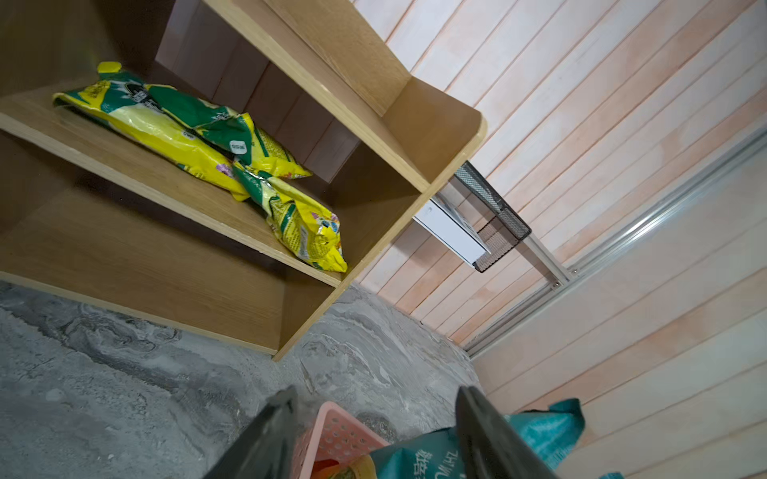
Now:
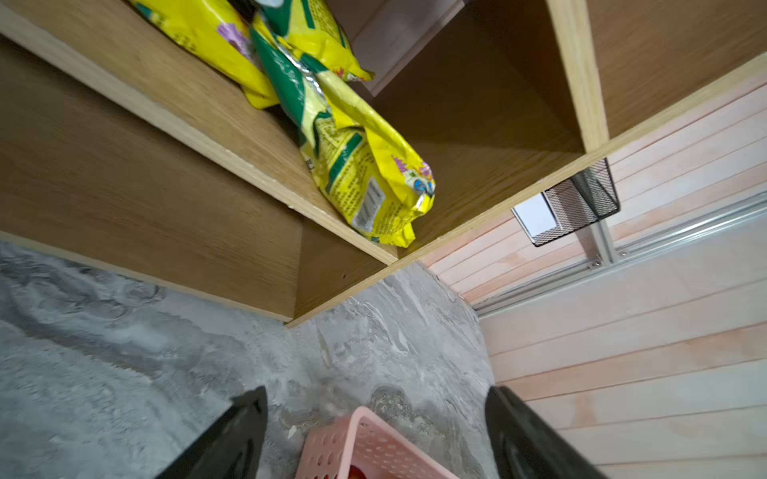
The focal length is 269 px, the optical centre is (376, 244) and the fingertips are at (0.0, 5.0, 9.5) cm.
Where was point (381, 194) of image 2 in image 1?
[306, 232]
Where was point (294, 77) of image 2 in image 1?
[255, 182]
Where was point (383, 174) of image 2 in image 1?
[304, 221]
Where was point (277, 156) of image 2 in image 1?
[251, 224]
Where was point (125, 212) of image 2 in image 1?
[156, 281]
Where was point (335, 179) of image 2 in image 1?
[284, 230]
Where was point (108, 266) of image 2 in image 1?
[146, 315]
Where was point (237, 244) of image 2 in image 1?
[233, 298]
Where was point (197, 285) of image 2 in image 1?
[204, 326]
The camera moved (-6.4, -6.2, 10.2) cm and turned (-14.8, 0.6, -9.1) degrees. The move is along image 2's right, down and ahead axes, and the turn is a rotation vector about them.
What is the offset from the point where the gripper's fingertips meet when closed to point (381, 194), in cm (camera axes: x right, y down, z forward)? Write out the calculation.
Match in image 1: (306, 232)
Lens distortion: small
With the camera's turn undone = (306, 232) rotated by (14.8, -0.6, 9.1) degrees = (308, 148)
Parallax in x = 308 − 381 = -73 px
Pixels from centre = 308 − 376 = -68 px
Depth = (focal length × move right − pixels from centre × move ahead) / parallax = (269 × (-6.4) − (-68) × 10.2) / (-73) = (-1721.6 − (-693.6)) / (-73) = -1028 / (-73) = 14.1 cm
Right of the camera = (x − centre x) × depth / focal length = (381 − 376) × 14.1 / 269 = 0.3 cm
Down from the camera = (y − centre y) × depth / focal length = (194 − 244) × 14.1 / 269 = -2.6 cm
Offset = (right, down, depth) − fingertips = (0.3, -2.6, 14.1) − (0.0, 5.0, 9.5) = (0.3, -7.6, 4.6) cm
Is that point where the fingertips would close? no
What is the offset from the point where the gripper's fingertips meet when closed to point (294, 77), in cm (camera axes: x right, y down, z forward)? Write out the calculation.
Match in image 1: (255, 182)
Lens distortion: small
With the camera's turn undone = (255, 182) rotated by (14.8, -0.6, 9.1) degrees = (256, 80)
Parallax in x = 256 − 294 = -38 px
Pixels from centre = 256 − 376 = -120 px
Depth = (focal length × move right − pixels from centre × move ahead) / parallax = (269 × (-6.4) − (-120) × 10.2) / (-38) = (-1721.6 − (-1224)) / (-38) = -497.6 / (-38) = 13.1 cm
Right of the camera ≈ -4.0 cm
Down from the camera ≈ -7.6 cm
Offset = (right, down, depth) − fingertips = (-4.0, -7.6, 13.1) − (0.0, 5.0, 9.5) = (-4.0, -12.6, 3.6) cm
Is that point where the fingertips would close? no
